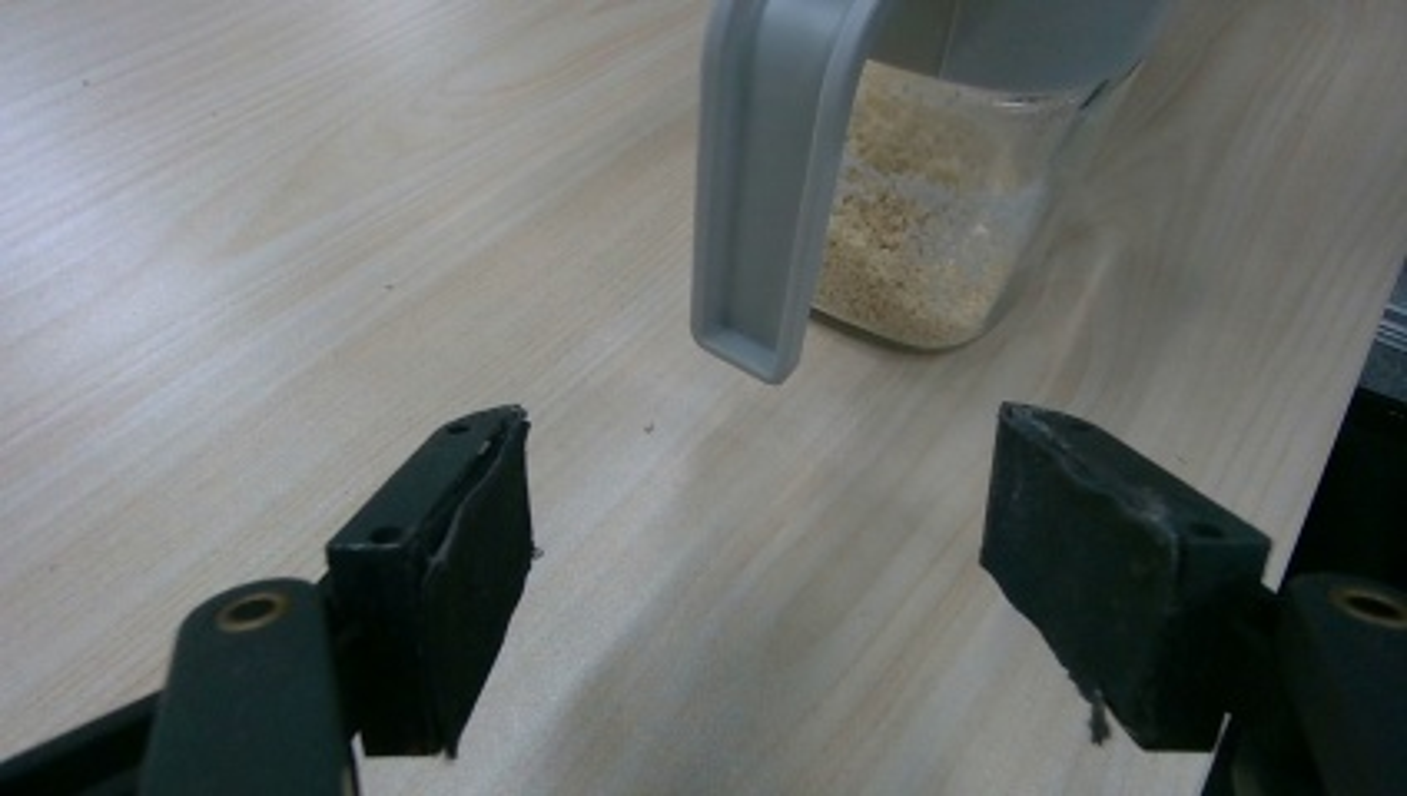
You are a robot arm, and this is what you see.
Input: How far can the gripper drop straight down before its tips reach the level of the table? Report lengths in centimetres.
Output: 3.7 centimetres
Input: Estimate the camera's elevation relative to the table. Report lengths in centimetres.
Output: 13.3 centimetres
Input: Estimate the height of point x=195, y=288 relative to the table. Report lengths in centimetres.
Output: 0.0 centimetres
